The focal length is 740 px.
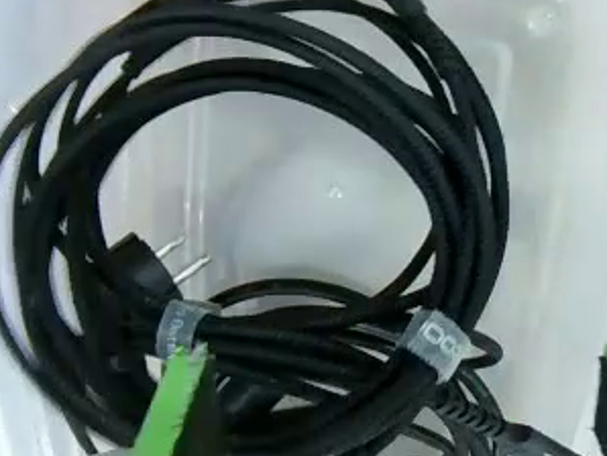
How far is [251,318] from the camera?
7.72 inches

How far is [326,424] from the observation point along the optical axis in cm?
18.6

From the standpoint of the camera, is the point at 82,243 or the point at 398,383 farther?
the point at 82,243

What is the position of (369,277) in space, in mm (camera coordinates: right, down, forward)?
(26, 20, 291)

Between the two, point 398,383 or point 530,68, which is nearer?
point 398,383

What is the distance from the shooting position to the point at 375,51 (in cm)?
25.4

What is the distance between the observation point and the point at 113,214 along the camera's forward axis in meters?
0.29

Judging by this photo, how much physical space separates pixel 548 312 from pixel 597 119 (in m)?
0.08

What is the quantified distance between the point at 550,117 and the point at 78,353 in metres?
0.18

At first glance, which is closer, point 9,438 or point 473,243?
point 473,243

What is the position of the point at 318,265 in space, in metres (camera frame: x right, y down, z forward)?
(0.006, 0.015, 0.293)

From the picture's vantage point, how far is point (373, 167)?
272 mm

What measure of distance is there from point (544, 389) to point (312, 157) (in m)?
0.14

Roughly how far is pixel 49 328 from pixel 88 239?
30mm

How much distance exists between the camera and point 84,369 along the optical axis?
211mm

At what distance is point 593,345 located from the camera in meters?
0.29

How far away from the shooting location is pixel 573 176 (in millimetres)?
263

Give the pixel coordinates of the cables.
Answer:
(294, 345)

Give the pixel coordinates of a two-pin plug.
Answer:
[145,271]
